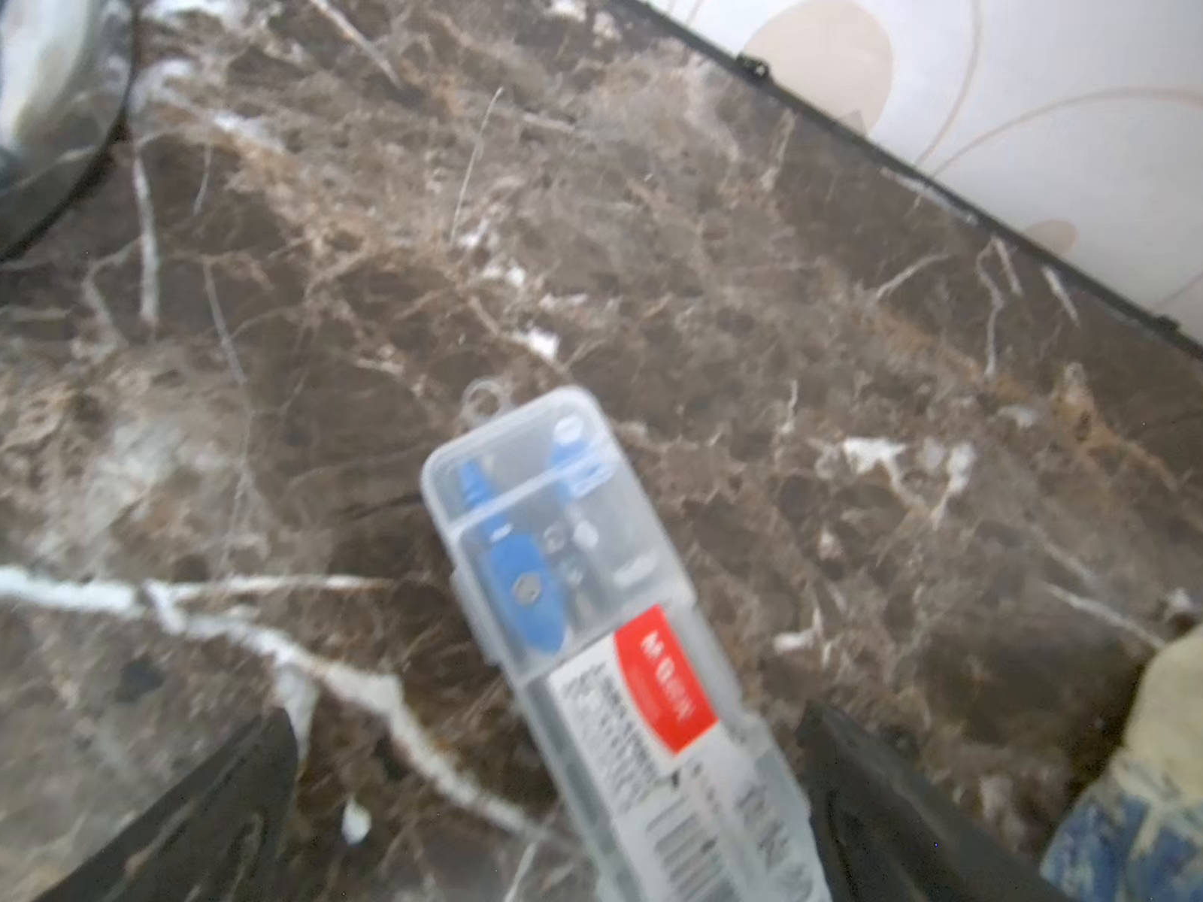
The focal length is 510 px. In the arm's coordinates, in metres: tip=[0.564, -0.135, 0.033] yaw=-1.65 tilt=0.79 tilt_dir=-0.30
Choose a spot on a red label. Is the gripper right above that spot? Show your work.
Red label: pixel (659, 674)
Going straight down, the gripper lands at: (537, 727)
Gap right in the picture ≈ 0.021 m
Gap up in the picture ≈ 0.010 m
Picture right, in the arm's axes = (cos(yaw), sin(yaw)) = (cos(-1.65), sin(-1.65)) = (-0.079, -0.997)
Picture up, in the arm's axes = (-sin(yaw), cos(yaw)) = (0.997, -0.079)
Move = gap right × picture right + gap up × picture up = 0.021 × (-0.079, -0.997) + 0.010 × (0.997, -0.079) = (0.008, -0.022) m
Target = tip + move = (0.564, -0.135) + (0.008, -0.022) = (0.572, -0.157) m
Length of the move = √(0.008² + (-0.022)²) = 0.023 m
Lined up (within 0.02 m)? 0.023 ≥ 0.02, so no
